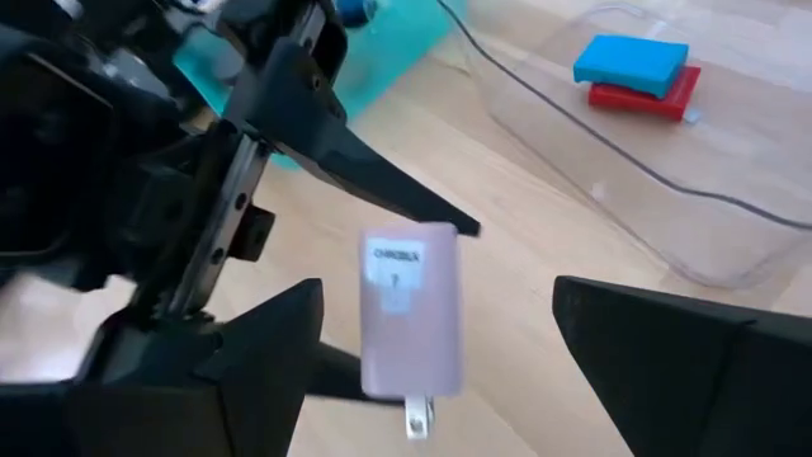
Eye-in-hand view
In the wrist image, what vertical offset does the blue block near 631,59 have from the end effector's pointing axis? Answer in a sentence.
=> Shift 64 millimeters up to line up.
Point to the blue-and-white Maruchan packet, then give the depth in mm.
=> I can't answer that: there isn't a blue-and-white Maruchan packet in the photo.
